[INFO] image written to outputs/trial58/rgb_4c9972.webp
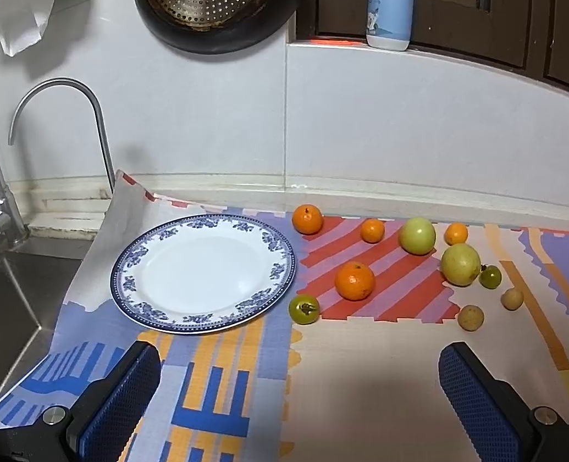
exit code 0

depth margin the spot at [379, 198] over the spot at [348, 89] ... 6 centimetres.
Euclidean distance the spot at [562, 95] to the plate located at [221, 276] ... 55 centimetres.
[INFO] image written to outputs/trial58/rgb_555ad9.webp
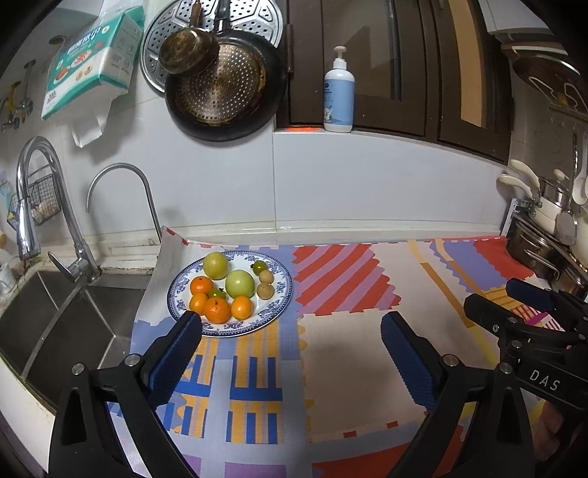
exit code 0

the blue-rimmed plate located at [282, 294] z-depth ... 36 centimetres.
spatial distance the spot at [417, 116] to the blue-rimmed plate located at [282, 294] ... 51 centimetres.
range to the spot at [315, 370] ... 26 centimetres.
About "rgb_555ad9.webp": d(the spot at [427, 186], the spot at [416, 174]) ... 5 centimetres.
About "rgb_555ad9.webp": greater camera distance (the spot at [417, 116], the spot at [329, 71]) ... The spot at [417, 116].
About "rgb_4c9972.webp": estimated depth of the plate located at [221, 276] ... 38 centimetres.
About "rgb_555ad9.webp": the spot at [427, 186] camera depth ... 45 centimetres.
